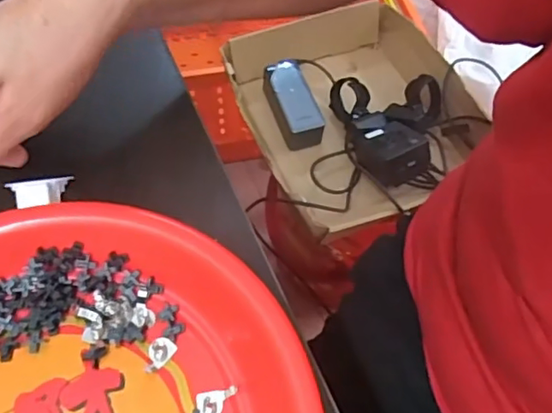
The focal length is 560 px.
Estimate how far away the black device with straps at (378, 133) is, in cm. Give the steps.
Edge pixels: (423, 74), (423, 187)
Physical size ≈ 16.3 cm
Apparent size = 187 - 74 = 113 px
Depth = focal length * physical size / apparent size = 560 * 16.3 / 113 = 80.8 cm
